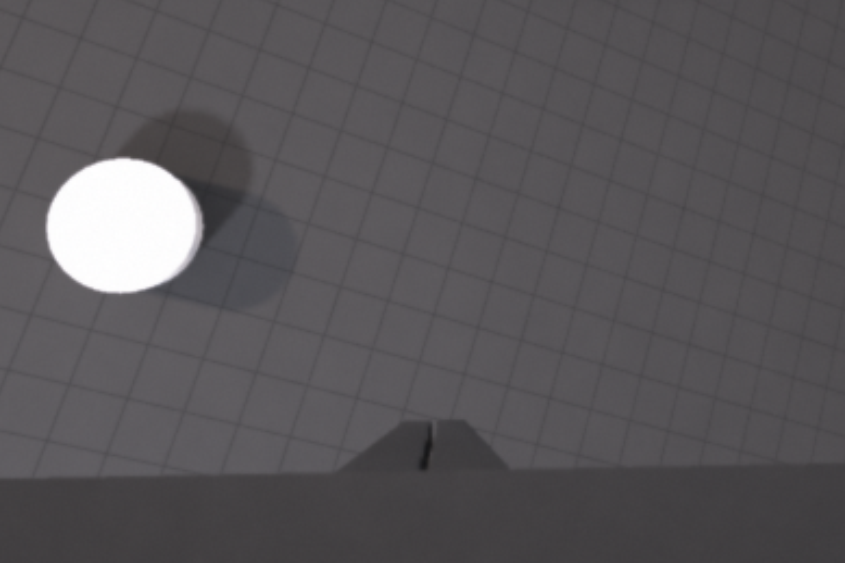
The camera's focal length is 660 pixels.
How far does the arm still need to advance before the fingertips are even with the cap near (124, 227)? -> roughly 10.3 cm
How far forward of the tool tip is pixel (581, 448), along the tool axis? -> roughly 14.6 cm
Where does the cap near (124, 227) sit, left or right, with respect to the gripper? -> left
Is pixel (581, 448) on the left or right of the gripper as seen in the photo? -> right
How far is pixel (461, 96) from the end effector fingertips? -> roughly 18.0 cm
